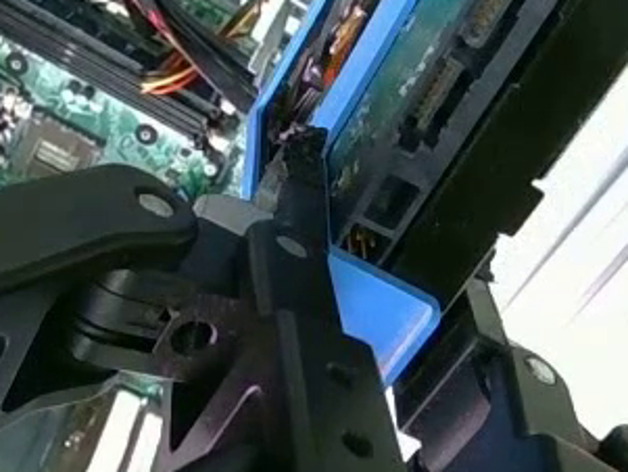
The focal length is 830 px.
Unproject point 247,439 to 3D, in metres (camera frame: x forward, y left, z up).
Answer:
(0.088, 0.007, -0.022)

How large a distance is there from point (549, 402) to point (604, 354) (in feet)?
1.43

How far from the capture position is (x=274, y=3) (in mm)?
288

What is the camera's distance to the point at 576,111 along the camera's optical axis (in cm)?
12.2

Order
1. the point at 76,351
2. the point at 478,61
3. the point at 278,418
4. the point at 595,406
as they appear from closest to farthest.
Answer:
the point at 278,418, the point at 76,351, the point at 478,61, the point at 595,406

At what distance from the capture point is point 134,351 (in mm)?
105

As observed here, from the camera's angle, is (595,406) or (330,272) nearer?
(330,272)

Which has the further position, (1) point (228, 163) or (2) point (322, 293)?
(1) point (228, 163)

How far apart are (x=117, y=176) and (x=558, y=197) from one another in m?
0.40

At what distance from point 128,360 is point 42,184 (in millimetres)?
24

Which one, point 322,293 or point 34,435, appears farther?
point 34,435

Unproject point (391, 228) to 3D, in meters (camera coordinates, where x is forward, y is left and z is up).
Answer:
(0.132, -0.012, 0.001)

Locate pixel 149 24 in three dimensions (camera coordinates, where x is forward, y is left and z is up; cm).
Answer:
(38.4, 7.5, 9.6)

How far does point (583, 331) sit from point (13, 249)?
0.47 meters

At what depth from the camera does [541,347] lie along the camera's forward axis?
20.54 inches

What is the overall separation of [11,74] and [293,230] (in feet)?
1.19

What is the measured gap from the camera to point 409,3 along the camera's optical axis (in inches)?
5.52

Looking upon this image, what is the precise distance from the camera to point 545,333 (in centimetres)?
51.7

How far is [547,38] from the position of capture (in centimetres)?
11.8

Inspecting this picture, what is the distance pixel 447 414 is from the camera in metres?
0.13

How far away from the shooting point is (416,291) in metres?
0.13

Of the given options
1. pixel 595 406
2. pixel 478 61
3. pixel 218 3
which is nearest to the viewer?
pixel 478 61
